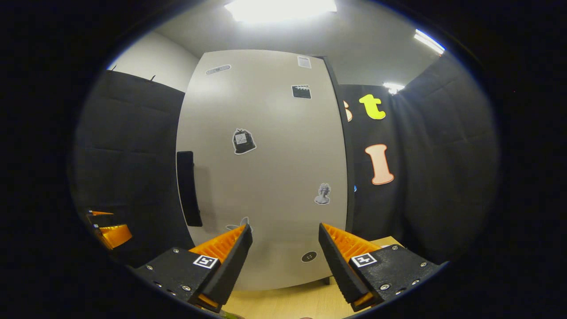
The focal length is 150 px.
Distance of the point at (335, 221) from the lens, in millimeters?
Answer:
roughly 284 millimeters
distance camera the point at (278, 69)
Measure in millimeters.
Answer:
roughly 277 millimeters
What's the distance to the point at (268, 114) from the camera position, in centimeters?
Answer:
roughly 25.6 centimeters
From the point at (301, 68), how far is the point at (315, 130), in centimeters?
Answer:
roughly 21.1 centimeters
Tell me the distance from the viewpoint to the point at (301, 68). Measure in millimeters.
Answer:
roughly 300 millimeters
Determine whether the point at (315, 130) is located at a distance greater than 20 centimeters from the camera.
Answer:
yes
